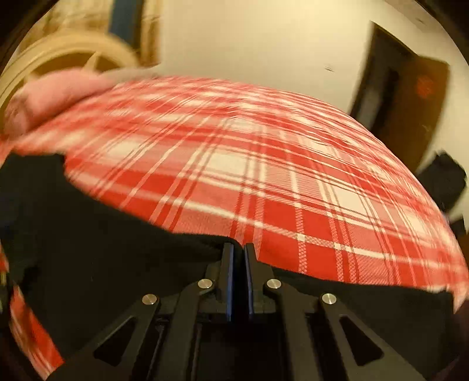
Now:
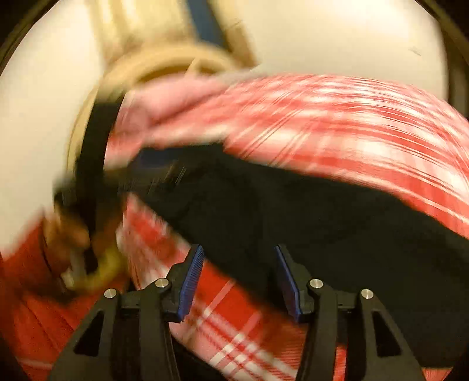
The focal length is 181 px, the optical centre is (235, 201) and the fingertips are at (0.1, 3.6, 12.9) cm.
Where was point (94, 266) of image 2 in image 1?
out of view
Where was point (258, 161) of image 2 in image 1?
[85, 181]
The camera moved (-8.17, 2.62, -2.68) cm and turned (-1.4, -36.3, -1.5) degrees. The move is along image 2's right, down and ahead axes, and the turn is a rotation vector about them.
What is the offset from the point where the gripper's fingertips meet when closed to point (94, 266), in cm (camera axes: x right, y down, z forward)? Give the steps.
In image 1: out of view, so can't triangulate
Depth ≈ 15.5 cm
Right of the camera ≈ -16.8 cm
Down from the camera ≈ 7.7 cm
Offset = (right, down, depth) − fingertips = (-16.8, 7.7, 15.5) − (0.1, 3.6, 12.9) = (-16.9, 4.1, 2.6) cm
Between the fingers? no
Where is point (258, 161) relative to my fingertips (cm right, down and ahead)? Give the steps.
In image 1: (85, 181)
Lens distortion: too large to triangulate
Depth ≈ 26.0 cm
Right of the camera ≈ 3.4 cm
Down from the camera ≈ -6.0 cm
Offset = (right, down, depth) − fingertips = (3.4, -6.0, 26.0) − (0.1, 3.6, 12.9) = (3.3, -9.6, 13.1) cm
Between the fingers? no
